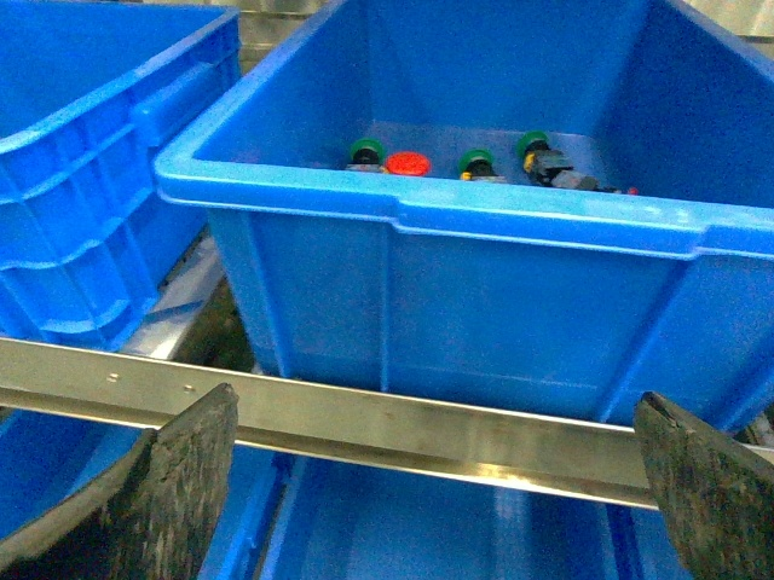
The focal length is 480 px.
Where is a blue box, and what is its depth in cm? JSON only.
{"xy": [523, 296], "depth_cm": 22.9}
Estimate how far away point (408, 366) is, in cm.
28.8
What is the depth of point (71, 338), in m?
0.325
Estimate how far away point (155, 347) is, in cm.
33.7
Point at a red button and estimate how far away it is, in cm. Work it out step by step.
Location: (396, 160)
Edges: (385, 163), (429, 163)
Size in the image = 429 − 385 = 44 px
Actual size ≈ 4.9 cm
Distance from the camera = focal length × actual size ÷ size in the image = 480 × 4.9 ÷ 44 = 53.5 cm
